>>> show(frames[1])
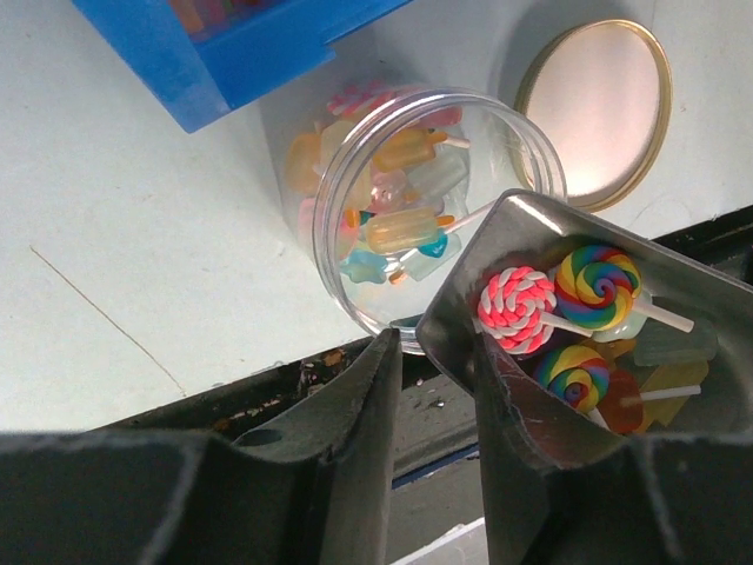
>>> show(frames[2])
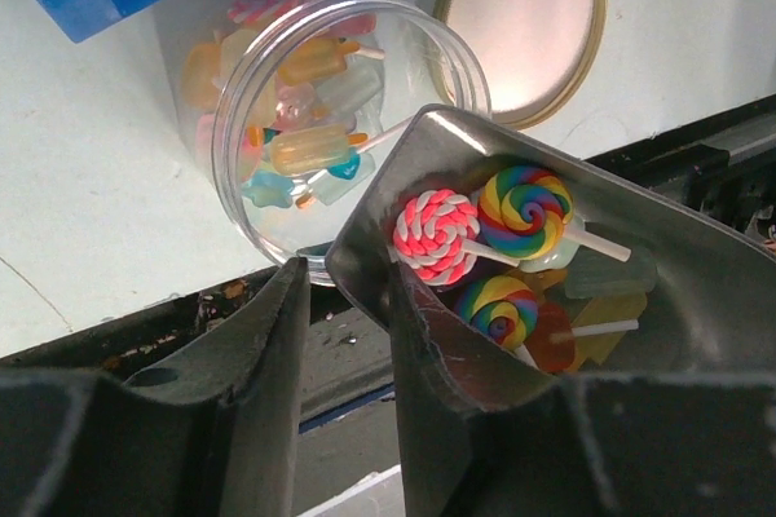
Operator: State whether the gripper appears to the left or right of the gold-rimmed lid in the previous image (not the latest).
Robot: Left
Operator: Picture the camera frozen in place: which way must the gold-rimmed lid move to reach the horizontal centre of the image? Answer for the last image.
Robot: Left
